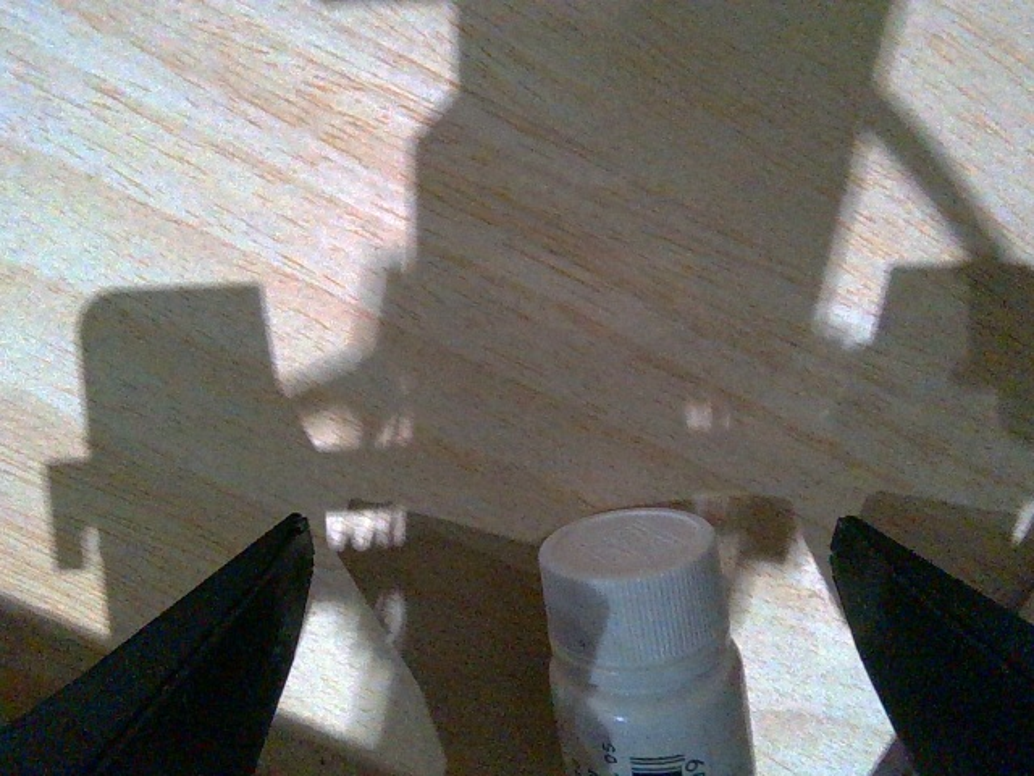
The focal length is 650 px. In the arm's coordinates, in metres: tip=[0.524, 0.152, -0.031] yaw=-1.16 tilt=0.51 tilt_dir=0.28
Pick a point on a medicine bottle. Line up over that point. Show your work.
Medicine bottle: at (632, 589)
Where the gripper would land: (565, 536)
Gap right in the picture ≈ 0.008 m
Gap up in the picture ≈ -0.006 m
Picture right, in the arm's axes = (cos(yaw), sin(yaw)) = (cos(-1.16), sin(-1.16)) = (0.399, -0.917)
Picture up, in the arm's axes = (-sin(yaw), cos(yaw)) = (0.917, 0.399)
Move = gap right × picture right + gap up × picture up = 0.008 × (0.399, -0.917) + (-0.006) × (0.917, 0.399) = (-0.002, -0.010) m
New position = tip + move = (0.524, 0.152) + (-0.002, -0.010) = (0.522, 0.142) m
Length of the move = √((-0.002)² + (-0.010)²) = 0.010 m
Lined up before the move (within 0.02 m)? 0.010 < 0.02, so yes
